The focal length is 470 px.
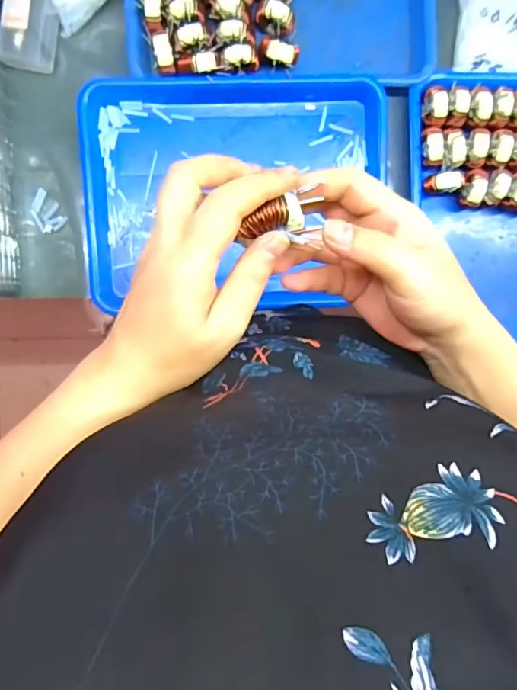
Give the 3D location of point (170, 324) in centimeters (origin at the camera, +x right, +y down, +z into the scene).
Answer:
(-4.5, -1.1, 24.3)

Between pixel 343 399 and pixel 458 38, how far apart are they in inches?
19.94

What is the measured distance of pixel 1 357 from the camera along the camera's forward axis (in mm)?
1213

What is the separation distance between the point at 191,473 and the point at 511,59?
0.578 m

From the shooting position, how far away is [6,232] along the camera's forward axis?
493 mm

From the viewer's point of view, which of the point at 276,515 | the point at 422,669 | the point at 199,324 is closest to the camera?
the point at 422,669

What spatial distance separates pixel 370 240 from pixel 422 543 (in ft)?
0.489

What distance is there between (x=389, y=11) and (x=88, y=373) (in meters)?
0.531

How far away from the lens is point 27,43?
0.473 metres

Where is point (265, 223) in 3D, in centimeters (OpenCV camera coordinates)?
(0.4, -6.5, 24.9)

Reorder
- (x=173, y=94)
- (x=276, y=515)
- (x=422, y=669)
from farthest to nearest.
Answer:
(x=173, y=94) → (x=276, y=515) → (x=422, y=669)

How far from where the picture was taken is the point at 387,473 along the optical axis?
0.635ft

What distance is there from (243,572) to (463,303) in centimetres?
19.9

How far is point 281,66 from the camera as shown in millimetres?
494

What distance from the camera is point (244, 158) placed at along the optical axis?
53.2 cm

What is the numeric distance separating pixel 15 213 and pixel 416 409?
47.9 cm

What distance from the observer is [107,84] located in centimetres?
48.5

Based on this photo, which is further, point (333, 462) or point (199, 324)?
point (199, 324)

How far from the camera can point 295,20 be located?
19.37 inches

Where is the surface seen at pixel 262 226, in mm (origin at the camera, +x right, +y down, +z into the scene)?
(2, -64, 250)

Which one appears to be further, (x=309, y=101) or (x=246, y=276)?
(x=309, y=101)

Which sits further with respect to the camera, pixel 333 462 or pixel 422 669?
pixel 333 462

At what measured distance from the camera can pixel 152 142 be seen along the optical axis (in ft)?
1.686
